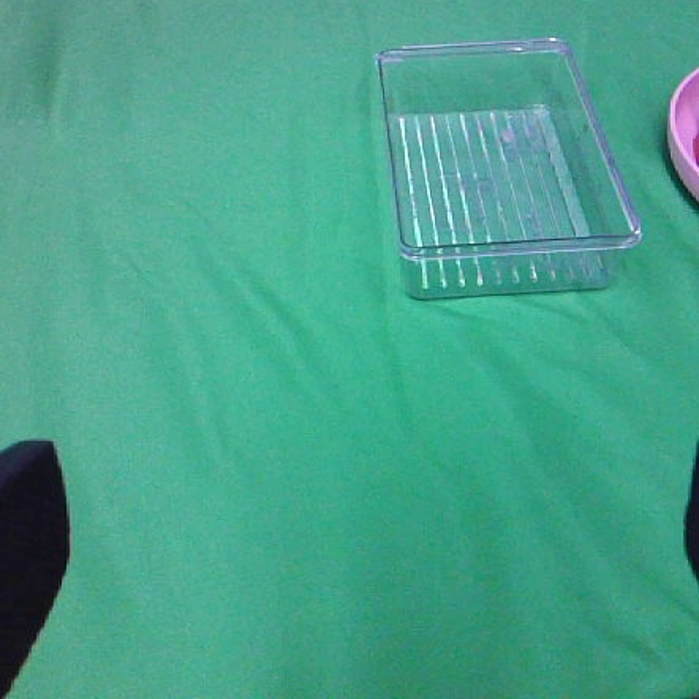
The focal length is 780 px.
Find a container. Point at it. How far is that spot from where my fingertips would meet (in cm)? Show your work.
Where the fingertips would meet: pixel (375, 489), depth ≈ 12.1 cm
Container: pixel (511, 201), depth ≈ 50.9 cm
Forward = object depth − fingertip depth = 50.9 − 12.1 = 38.8 cm
Right of the fingertips ≈ 8.8 cm
Down from the fingertips ≈ -8.6 cm
Total distance = √(forward² + right² + down²) = √(38.8² + 8.8² + (-8.6)²) = 40.7 cm
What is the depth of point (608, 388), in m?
0.420
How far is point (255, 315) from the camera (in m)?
0.451
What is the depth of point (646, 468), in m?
0.390
